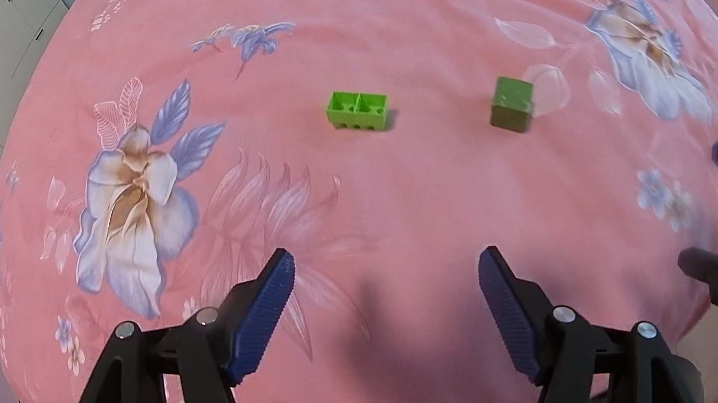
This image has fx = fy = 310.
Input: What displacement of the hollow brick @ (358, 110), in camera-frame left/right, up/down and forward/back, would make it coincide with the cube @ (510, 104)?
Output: 11.1 centimeters to the right, 0.4 centimeters up, 1.3 centimeters back
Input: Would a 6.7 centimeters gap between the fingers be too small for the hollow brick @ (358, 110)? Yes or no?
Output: no
